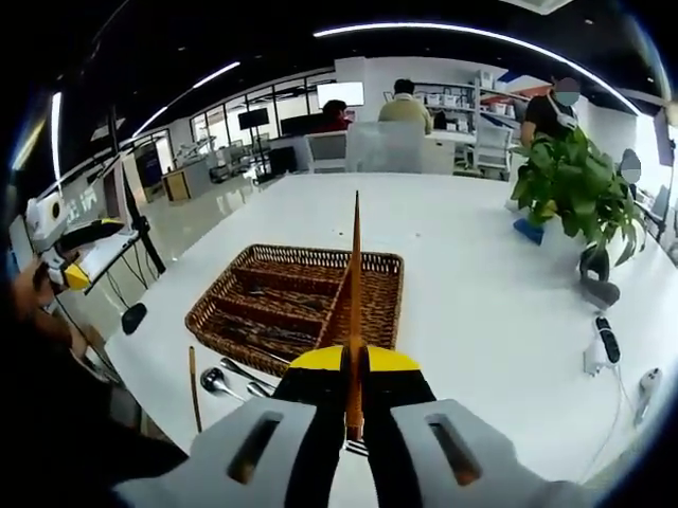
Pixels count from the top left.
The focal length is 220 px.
[INFO] which nearer the tray at (306, 252) vs the surface at (477, 80): tray at (306, 252)
[INFO] the surface at (477, 166) → the tray at (306, 252) length (m): 2.65
[INFO] camera depth of the surface at (199, 323) (m): 0.34
[INFO] measured depth of the surface at (314, 98) (m): 4.61
[INFO] farther from viewpoint the surface at (340, 341) vs the surface at (441, 107): surface at (441, 107)
